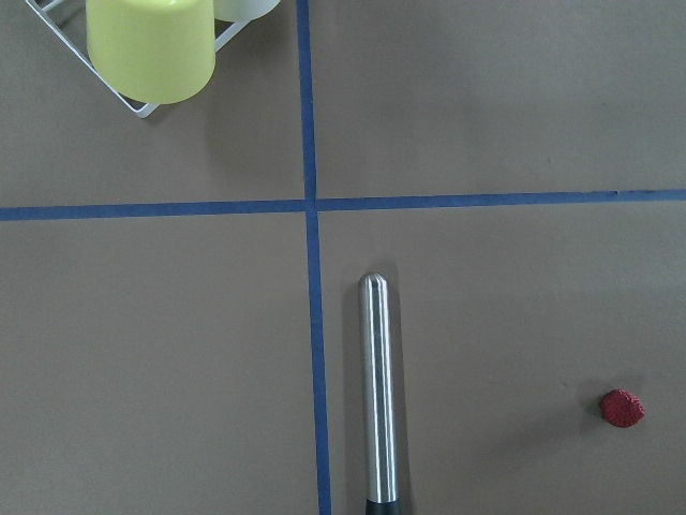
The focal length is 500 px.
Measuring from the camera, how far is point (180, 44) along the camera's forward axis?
0.901 ft

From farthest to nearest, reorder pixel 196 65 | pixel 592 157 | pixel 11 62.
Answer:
pixel 592 157
pixel 11 62
pixel 196 65

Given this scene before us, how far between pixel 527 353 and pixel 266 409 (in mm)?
219

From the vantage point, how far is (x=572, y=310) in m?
0.422

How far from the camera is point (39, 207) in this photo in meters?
0.377

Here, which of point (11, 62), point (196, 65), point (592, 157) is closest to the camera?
point (196, 65)

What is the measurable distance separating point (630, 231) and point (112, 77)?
41.8 centimetres

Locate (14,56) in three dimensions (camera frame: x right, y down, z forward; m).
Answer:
(-0.252, -0.156, 0.379)

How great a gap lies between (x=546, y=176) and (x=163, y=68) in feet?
1.021

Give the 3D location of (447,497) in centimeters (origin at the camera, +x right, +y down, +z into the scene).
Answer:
(8.4, 19.2, 40.4)

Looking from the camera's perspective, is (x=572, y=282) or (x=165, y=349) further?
(x=572, y=282)

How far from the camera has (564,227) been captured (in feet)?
1.393

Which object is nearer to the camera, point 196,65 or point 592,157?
point 196,65

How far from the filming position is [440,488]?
15.87 inches

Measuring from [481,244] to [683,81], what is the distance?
24.1 cm

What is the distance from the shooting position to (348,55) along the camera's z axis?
409 mm

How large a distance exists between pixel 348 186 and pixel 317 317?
109mm

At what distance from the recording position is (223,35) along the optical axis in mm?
390

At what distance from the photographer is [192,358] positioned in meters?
0.385

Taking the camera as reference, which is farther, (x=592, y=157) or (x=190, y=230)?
(x=592, y=157)

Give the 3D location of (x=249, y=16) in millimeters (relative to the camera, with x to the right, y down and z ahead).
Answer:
(-61, -158, 323)

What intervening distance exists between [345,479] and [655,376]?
0.279m

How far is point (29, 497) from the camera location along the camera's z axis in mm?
368
